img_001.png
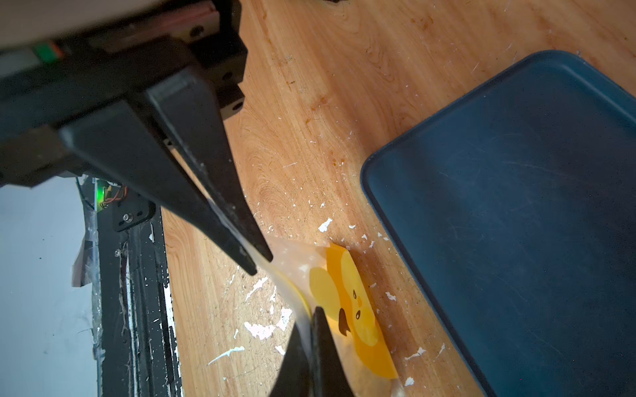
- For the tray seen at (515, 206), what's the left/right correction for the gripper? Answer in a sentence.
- The horizontal offset in the image from the tool tip to the tray seen at (515, 206) is 21.0cm to the right.
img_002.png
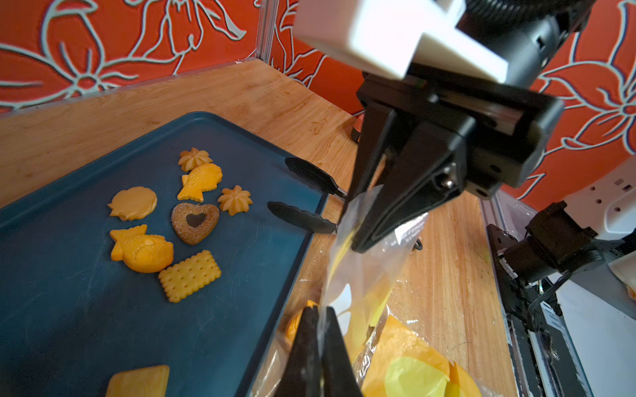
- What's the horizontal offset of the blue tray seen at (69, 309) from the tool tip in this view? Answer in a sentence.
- The horizontal offset in the image from the tool tip to the blue tray seen at (69, 309) is 20.7cm to the left.
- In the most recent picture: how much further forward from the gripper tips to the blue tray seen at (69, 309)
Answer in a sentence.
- Depth-wise, along the approach, the blue tray seen at (69, 309) lies in front of the fingers by 5.9cm.
